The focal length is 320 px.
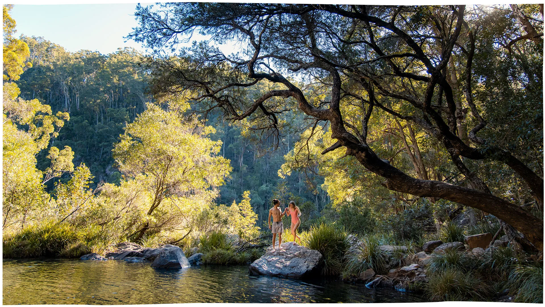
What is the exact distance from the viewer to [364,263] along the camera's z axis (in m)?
6.86

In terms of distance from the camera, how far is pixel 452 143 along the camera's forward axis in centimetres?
511

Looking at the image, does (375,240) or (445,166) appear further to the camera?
(445,166)

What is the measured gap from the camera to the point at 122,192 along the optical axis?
12156 mm

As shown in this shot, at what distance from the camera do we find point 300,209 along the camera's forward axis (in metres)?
22.6

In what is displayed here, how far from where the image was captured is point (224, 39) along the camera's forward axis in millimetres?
6840

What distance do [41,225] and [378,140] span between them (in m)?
12.3

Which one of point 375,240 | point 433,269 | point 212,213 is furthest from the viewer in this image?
point 212,213

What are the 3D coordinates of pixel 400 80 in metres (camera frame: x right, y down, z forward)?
(3.49, -2.00, 8.79)

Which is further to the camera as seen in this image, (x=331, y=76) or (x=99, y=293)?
(x=331, y=76)

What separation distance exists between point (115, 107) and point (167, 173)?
3376 cm

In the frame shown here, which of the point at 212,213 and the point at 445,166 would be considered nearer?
the point at 445,166

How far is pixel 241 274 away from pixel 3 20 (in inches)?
420

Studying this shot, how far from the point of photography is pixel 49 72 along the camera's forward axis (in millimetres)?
38219

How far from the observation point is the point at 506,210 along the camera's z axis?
14.1 ft

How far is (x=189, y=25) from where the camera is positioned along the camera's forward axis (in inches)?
245

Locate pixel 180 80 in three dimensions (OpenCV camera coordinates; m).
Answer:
(-1.95, -1.54, 6.78)

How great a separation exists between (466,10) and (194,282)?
7.63m

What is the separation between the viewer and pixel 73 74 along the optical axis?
40.6 meters

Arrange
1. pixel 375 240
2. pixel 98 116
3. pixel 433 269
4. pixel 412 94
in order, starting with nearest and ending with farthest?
pixel 433 269 → pixel 375 240 → pixel 412 94 → pixel 98 116

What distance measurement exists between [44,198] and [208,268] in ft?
21.2

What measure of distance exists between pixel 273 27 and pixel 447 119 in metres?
4.43

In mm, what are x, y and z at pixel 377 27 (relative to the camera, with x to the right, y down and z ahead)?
(2289, -2726, 6969)
